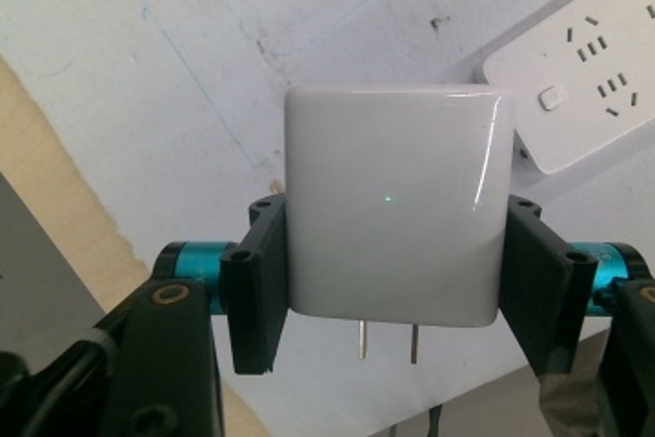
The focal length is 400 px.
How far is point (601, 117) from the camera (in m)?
0.24
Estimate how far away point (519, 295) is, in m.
0.09
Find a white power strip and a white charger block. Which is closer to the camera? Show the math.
White power strip: pixel (619, 59), depth ≈ 23.3 cm
White charger block: pixel (399, 150), depth ≈ 8.8 cm
Compare the depths: 8.8 < 23.3
Closer: white charger block
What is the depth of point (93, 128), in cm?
32.3
